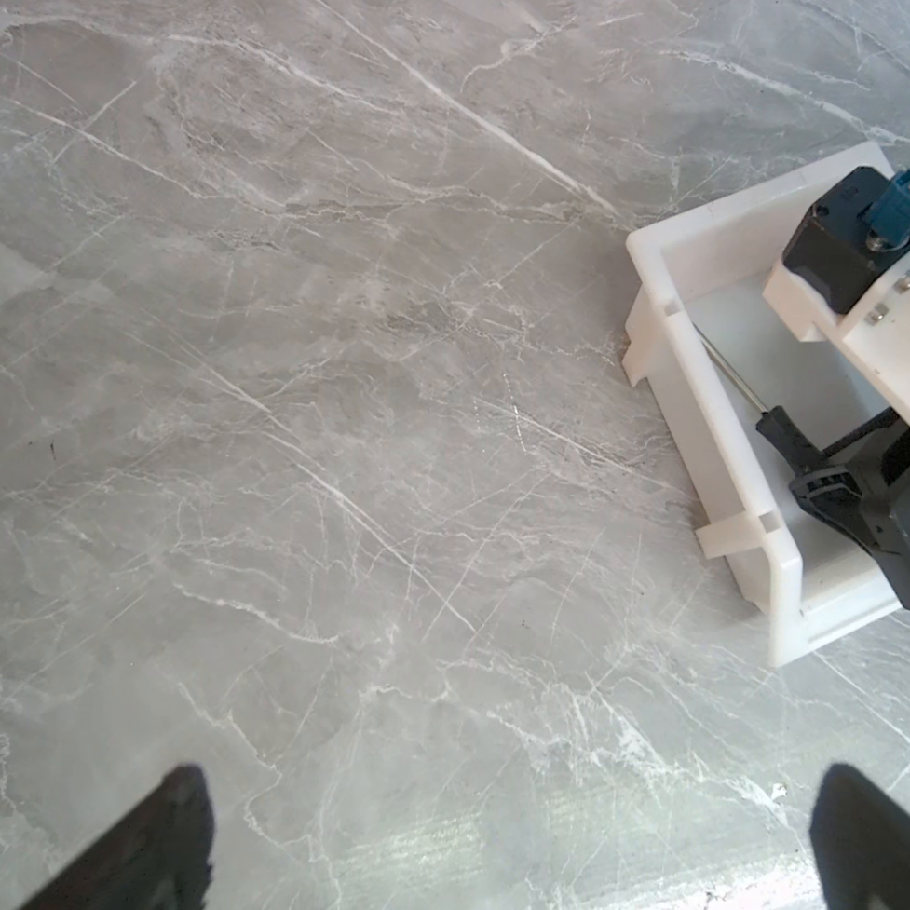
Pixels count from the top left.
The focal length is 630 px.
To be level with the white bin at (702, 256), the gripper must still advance 241 millimeters.
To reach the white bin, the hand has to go right.
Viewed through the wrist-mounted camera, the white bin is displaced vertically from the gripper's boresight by 29 millimeters up.
